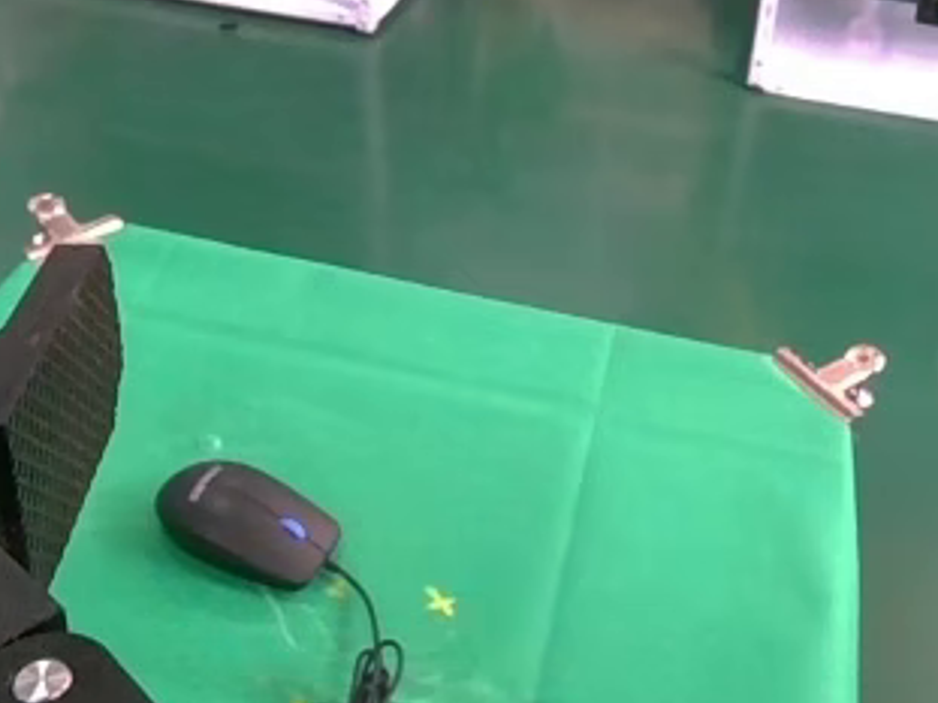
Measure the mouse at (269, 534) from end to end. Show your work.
True size ≈ 9.5 cm
Opposite edges: (167, 483), (327, 563)
Apparent size = √((327 - 167)² + (563 - 483)²) = 179 px
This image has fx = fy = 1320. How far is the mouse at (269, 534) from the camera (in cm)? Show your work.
Distance = focal length · true size / apparent size = 1320 · 9.5 / 179 = 70.1 cm
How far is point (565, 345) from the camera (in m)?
0.86
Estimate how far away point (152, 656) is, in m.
0.65
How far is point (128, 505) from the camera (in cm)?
72.7
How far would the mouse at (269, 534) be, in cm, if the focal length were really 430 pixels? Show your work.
Distance = focal length · true size / apparent size = 430 · 9.5 / 179 = 22.8 cm
